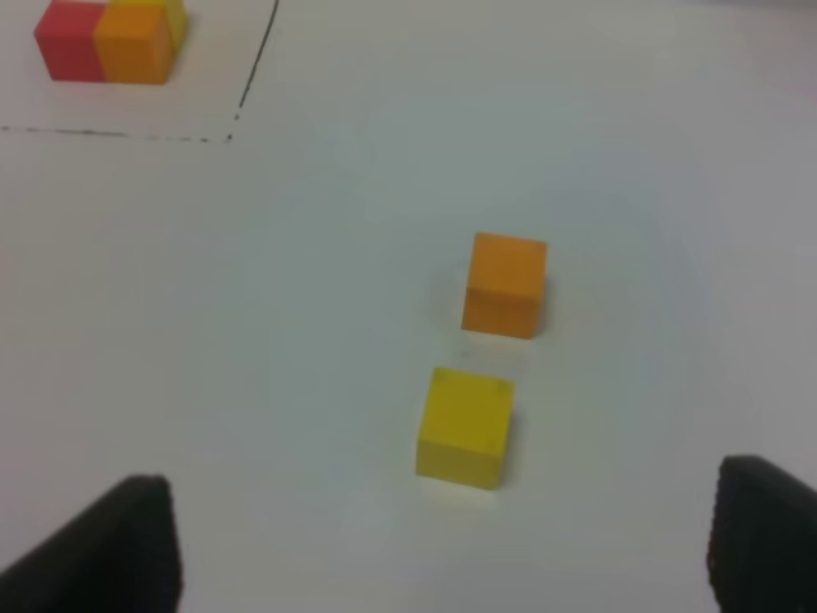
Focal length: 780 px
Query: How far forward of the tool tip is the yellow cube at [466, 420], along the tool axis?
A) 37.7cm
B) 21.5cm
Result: B)
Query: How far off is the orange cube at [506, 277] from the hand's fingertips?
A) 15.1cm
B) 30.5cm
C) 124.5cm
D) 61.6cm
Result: B)
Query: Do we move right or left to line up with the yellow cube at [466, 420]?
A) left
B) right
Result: B)
